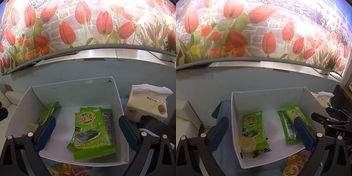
What's the z-distance of the green seaweed pack at [254, 127] from the camera?
Answer: 9.5 inches
How far off is the spot at pixel [276, 29] from the long green pack at [290, 124]?
Answer: 15.0 inches
Which one is deeper in the image, the long green pack at [290, 124] or the spot at pixel [205, 72]?
Answer: the spot at pixel [205, 72]
If you measured straight from the green seaweed pack at [254, 127] to the spot at pixel [216, 113] with a ruler, what would you get?
Answer: 13.0 inches
The spot at pixel [216, 113] — depth?
Answer: 17.2 inches
Along the viewing direction, how far away is the spot at pixel [255, 113]?
Answer: 11.1 inches
Is the spot at pixel [265, 115] nearer the camera than the spot at pixel [252, 147], or is it the reverse?
Answer: the spot at pixel [252, 147]
